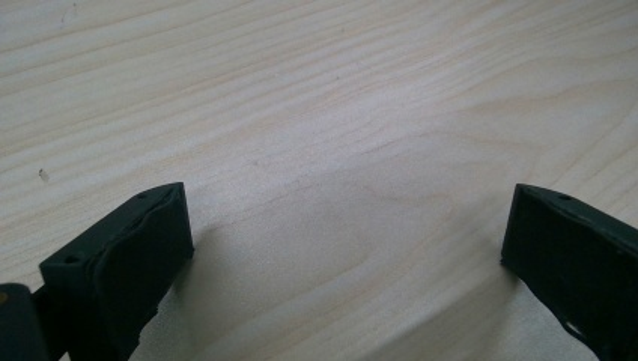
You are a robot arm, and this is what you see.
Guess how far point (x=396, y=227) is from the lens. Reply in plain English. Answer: The camera is separated from point (x=396, y=227) by 10.0 centimeters.
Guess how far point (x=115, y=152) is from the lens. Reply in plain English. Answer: The camera is separated from point (x=115, y=152) by 11.2 centimeters.
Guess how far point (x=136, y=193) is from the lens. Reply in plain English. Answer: The camera is separated from point (x=136, y=193) by 10.6 centimeters.
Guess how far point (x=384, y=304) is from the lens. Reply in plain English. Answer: The camera is separated from point (x=384, y=304) by 9.0 centimeters.
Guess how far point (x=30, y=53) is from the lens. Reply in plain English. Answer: The camera is separated from point (x=30, y=53) by 13.4 centimeters.
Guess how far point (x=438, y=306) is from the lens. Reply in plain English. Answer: The camera is separated from point (x=438, y=306) by 9.0 centimeters.
